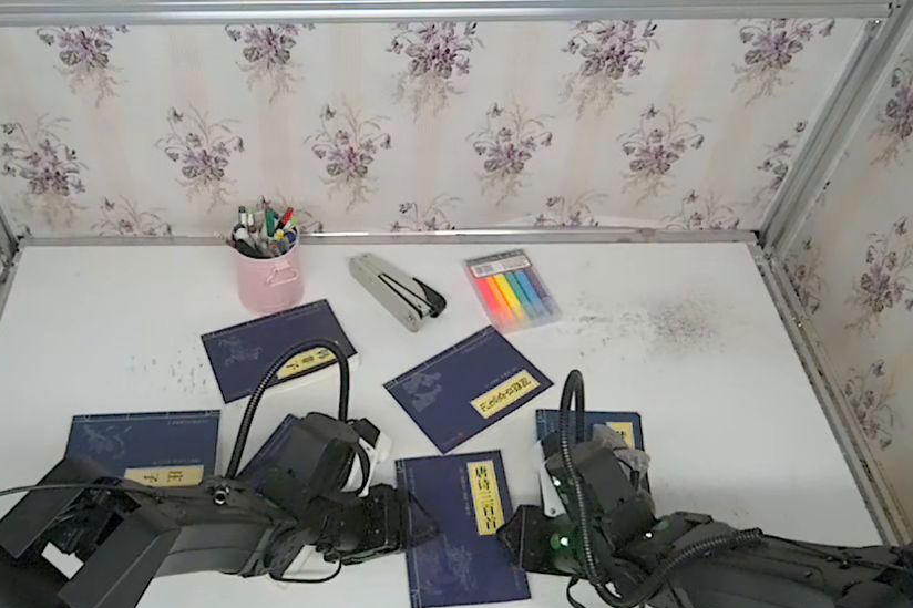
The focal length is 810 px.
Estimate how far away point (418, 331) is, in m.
1.12
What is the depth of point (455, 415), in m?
1.03
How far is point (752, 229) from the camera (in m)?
1.28
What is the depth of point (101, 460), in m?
0.98
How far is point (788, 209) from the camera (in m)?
1.22
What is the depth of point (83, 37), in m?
1.03
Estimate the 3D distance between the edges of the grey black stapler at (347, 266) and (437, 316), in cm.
15.5
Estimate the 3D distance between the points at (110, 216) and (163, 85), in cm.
25.6
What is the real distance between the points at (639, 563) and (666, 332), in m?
0.54
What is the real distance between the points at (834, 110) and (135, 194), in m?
0.99
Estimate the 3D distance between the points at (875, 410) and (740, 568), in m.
0.63
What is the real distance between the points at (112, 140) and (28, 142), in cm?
12.1
